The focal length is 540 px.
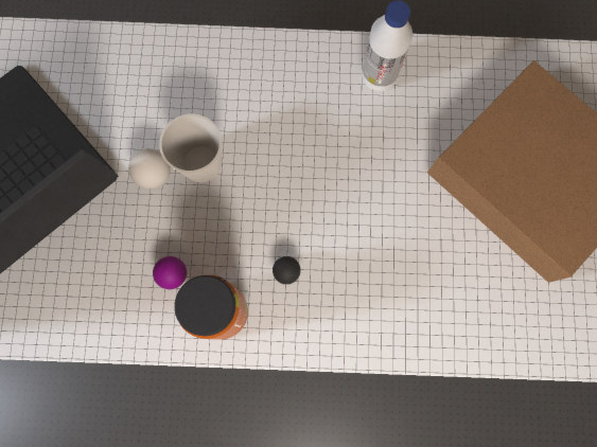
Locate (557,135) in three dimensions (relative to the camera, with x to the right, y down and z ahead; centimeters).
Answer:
(35.4, -12.1, 74.5)

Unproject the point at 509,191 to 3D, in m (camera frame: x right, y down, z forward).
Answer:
(0.283, -0.043, 0.727)

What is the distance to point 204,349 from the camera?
0.748 meters

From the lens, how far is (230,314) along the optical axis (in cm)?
61.9

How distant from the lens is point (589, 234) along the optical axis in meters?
0.714

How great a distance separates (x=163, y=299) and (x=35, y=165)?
0.271 metres

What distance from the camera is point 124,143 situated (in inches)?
32.04

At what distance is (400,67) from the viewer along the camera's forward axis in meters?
0.779

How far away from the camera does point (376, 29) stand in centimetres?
71.6

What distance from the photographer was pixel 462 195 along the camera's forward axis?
0.767m

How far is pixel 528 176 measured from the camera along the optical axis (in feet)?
2.401

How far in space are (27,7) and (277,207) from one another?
139.4cm

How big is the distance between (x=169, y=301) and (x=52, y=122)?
31.8cm

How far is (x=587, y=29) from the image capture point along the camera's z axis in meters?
1.705

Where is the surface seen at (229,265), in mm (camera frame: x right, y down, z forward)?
(-98, 60, 774)
